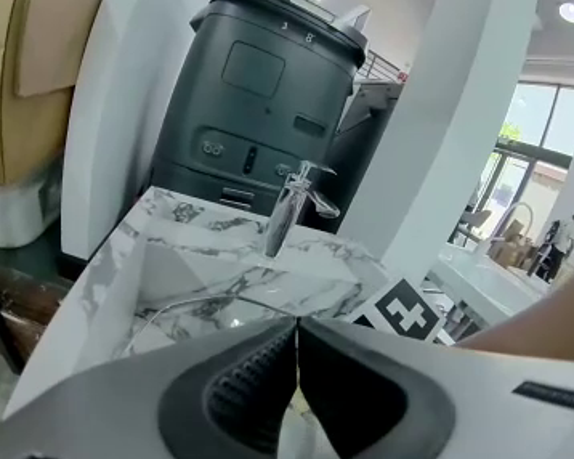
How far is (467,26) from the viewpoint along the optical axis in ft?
1.308

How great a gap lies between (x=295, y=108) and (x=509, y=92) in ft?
2.015

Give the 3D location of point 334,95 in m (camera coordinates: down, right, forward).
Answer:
(-0.423, 0.150, 0.688)

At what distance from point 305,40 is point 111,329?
77.3cm

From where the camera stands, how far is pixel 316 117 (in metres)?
0.701

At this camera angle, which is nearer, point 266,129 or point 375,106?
point 266,129

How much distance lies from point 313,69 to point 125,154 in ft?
2.292

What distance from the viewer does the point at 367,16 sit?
369.0 cm

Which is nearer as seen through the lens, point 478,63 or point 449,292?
point 478,63

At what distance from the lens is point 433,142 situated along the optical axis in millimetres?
496

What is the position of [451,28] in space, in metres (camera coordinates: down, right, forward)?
(-0.537, 0.451, 0.446)

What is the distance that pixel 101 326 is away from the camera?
172mm

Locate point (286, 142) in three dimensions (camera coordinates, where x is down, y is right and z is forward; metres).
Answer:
(-0.267, -0.003, 0.708)

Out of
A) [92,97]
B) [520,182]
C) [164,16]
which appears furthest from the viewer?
[520,182]

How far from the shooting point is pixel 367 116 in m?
0.948

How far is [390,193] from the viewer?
0.615 metres

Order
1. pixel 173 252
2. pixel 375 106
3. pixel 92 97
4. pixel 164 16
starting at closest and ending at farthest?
pixel 173 252 < pixel 92 97 < pixel 164 16 < pixel 375 106

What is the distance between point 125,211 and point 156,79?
555 mm

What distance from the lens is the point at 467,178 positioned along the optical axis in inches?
21.18

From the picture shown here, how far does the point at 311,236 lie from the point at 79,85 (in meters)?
0.678

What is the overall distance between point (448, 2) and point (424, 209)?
2.093ft

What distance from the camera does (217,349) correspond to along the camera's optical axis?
0.080 meters

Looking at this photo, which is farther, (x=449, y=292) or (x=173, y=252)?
(x=449, y=292)
